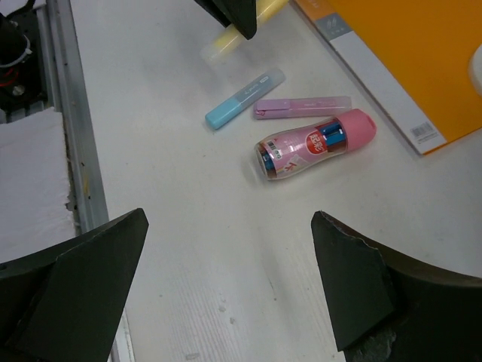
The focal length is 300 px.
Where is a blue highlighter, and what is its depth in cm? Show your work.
Pixel: (266, 82)
Edge pixels: (208, 124), (282, 72)
Size in pixels = sqrt((282 - 208)**2 + (124 - 72)**2) = 90 px
Physical size ~ 11.9 cm
Distance = focal length * physical size / size in pixels = 300 * 11.9 / 90 = 39.7 cm
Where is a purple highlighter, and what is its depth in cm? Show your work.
Pixel: (325, 105)
Edge pixels: (253, 109), (351, 105)
Size in pixels = sqrt((351 - 253)**2 + (109 - 105)**2) = 98 px
Physical size ~ 11.8 cm
Distance = focal length * physical size / size in pixels = 300 * 11.8 / 98 = 36.1 cm
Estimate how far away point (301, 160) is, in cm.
31.2
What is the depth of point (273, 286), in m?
0.302
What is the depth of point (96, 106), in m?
0.419
